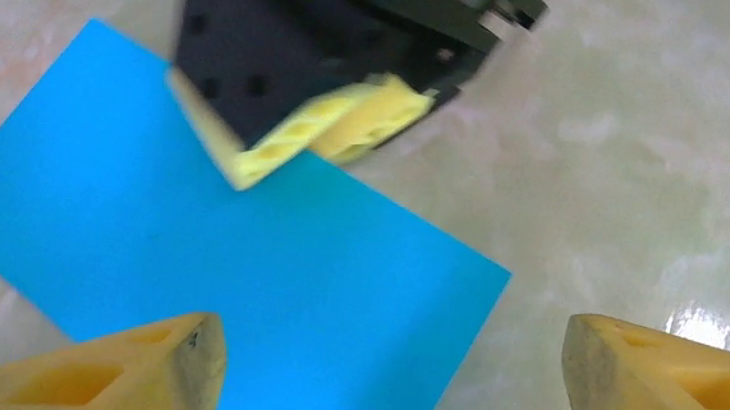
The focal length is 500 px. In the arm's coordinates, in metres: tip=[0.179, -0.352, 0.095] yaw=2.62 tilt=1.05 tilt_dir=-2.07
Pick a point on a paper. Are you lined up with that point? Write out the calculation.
Paper: pixel (352, 307)
Where the gripper would land, going straight down: (400, 359)
Error right in the picture ≈ -0.016 m
Error up in the picture ≈ 0.015 m
Picture right, in the arm's axes = (cos(yaw), sin(yaw)) = (cos(2.62), sin(2.62)) = (-0.867, 0.498)
Picture up, in the arm's axes = (-sin(yaw), cos(yaw)) = (-0.498, -0.867)
Move = error right · picture right + error up · picture up = -0.016 · (-0.867, 0.498) + 0.015 · (-0.498, -0.867) = (0.006, -0.021) m
Goal = tip + move = (0.179, -0.352) + (0.006, -0.021) = (0.185, -0.373) m
Distance to move = √(0.006² + (-0.021)²) = 0.022 m
Lined up (within 0.02 m)? 0.022 ≥ 0.02, so no
